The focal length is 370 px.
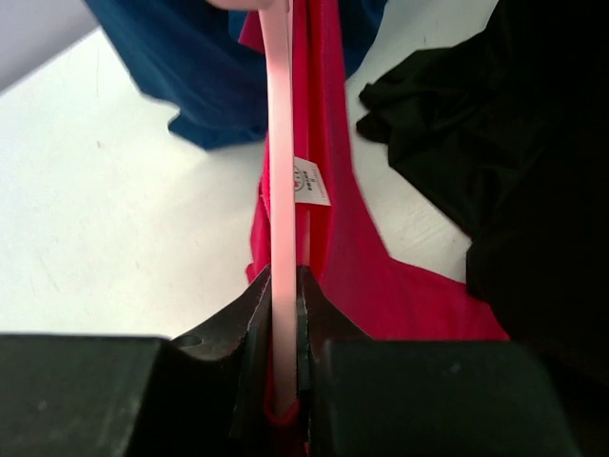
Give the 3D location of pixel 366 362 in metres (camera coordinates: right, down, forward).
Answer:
(0.006, 0.012, 0.034)

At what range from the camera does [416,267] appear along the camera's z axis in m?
0.391

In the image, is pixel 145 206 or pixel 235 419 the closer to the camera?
pixel 235 419

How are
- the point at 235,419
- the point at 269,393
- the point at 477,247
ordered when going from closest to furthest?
the point at 235,419 < the point at 269,393 < the point at 477,247

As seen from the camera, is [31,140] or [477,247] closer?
[477,247]

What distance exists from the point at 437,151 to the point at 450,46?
134 millimetres

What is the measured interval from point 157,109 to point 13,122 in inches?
9.29

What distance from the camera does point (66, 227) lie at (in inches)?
19.54

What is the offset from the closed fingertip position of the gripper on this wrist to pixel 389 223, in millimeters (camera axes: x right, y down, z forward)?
(100, -29, 264)

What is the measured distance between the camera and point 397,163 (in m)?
0.416

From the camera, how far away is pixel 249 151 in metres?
0.460

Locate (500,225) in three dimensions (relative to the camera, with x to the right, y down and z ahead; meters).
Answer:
(0.182, -0.009, 0.344)

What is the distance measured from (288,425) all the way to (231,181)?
38.1 cm

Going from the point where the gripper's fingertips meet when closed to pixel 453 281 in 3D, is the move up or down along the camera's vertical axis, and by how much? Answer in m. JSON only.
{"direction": "down", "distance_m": 0.032}

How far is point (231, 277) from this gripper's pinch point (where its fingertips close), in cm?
30.3

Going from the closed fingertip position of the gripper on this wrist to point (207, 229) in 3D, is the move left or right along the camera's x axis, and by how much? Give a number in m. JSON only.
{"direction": "left", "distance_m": 0.112}

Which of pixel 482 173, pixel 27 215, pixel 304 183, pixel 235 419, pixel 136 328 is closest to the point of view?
pixel 235 419

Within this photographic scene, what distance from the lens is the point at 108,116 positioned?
0.510 meters

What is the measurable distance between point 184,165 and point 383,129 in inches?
9.90

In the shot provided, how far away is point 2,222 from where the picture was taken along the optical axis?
1.701ft

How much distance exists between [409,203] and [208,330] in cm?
36.0

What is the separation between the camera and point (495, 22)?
0.400 m

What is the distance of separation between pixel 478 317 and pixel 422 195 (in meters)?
0.140

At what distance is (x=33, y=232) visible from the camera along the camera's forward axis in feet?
1.658

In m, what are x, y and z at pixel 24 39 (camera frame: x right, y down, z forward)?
(-0.397, -0.276, 0.523)

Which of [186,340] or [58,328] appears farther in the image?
[58,328]

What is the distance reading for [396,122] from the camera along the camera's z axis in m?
0.387
